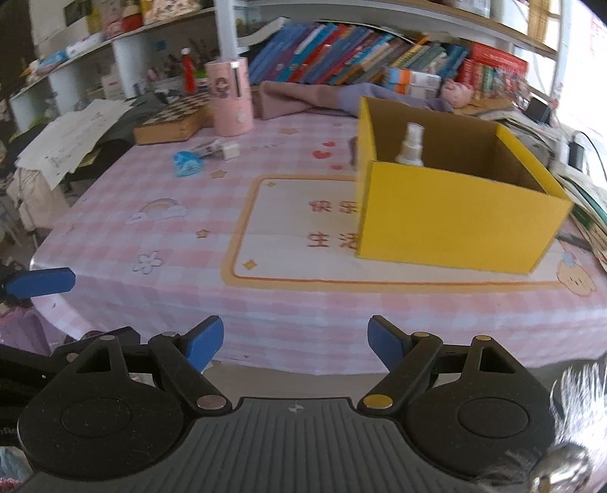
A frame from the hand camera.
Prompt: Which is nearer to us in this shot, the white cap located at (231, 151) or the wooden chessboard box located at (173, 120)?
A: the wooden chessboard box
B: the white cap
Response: B

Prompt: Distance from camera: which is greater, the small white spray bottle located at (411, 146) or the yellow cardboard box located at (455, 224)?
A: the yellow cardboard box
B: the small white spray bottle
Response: B

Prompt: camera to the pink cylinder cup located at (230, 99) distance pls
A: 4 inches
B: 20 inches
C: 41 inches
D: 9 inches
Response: B

